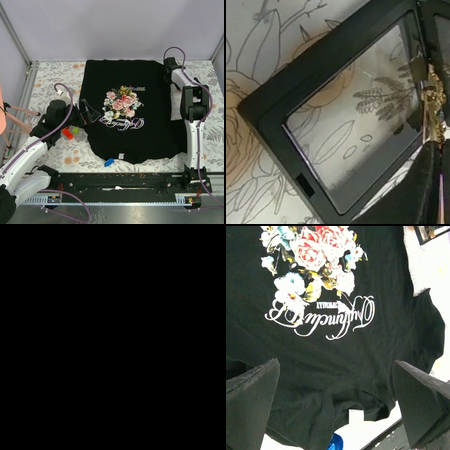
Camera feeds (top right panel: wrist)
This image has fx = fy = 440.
<question>What's the distance from my viewpoint to the open black display box at column 344, row 114?
1) 34 cm
2) 72 cm
3) 16 cm
4) 7 cm</question>
<answer>3)</answer>
<question>Need depth of the spot at column 393, row 42 from the camera.
1) 16 cm
2) 31 cm
3) 4 cm
4) 8 cm</question>
<answer>1)</answer>
<question>Camera-to-tiny golden brooch at column 436, row 102 range?
1) 29 cm
2) 17 cm</question>
<answer>2)</answer>
<question>How far back from the lens is the spot at column 333, row 170?
1) 29 cm
2) 52 cm
3) 91 cm
4) 17 cm</question>
<answer>4)</answer>
<question>How far into the scene is the spot at column 429, row 146, counting from the camera?
1) 28 cm
2) 13 cm
3) 6 cm</question>
<answer>2)</answer>
<question>What is the distance between the spot at column 333, row 170 and the tiny golden brooch at column 436, row 102, measured point to point?
1) 5 cm
2) 2 cm
3) 3 cm</question>
<answer>1)</answer>
